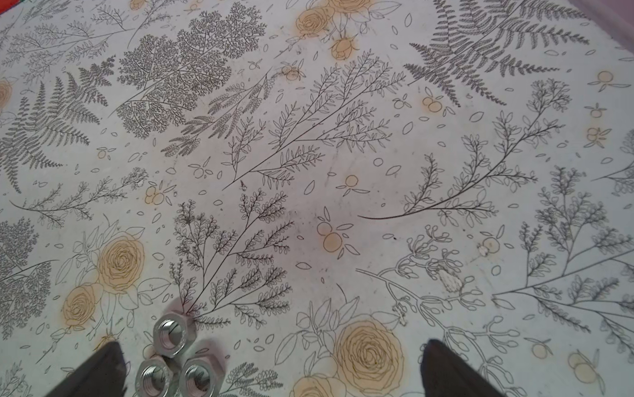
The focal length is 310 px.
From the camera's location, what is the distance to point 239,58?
0.259 metres

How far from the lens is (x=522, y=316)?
19.4 cm

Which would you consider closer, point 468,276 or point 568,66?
point 468,276

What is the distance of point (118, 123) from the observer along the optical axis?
0.817 feet

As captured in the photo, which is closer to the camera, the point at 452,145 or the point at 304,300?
the point at 304,300

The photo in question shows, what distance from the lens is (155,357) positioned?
184mm

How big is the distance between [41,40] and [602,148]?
49.8 cm

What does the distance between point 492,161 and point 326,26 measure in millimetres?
162

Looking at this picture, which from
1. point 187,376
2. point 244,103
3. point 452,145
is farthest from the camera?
point 244,103

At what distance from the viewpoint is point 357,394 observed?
186mm

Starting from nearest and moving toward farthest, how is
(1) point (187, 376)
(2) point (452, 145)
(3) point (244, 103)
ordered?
(1) point (187, 376), (2) point (452, 145), (3) point (244, 103)

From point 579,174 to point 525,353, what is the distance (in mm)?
108

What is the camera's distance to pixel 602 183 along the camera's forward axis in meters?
0.212

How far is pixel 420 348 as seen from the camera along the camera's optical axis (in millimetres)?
191

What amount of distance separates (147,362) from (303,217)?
0.133 meters

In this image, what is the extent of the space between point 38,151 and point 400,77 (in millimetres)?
323

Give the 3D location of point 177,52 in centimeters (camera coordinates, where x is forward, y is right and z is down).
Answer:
(26.7, -13.2, -12.9)

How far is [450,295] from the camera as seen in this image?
19.9cm

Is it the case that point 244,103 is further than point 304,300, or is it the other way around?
point 244,103

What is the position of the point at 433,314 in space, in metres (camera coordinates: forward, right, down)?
(0.196, 0.067, 0.064)

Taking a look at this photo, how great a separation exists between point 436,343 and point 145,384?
180mm

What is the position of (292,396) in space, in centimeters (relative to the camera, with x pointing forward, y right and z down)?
(18.7, -1.6, 11.0)

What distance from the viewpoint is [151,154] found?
9.37 inches
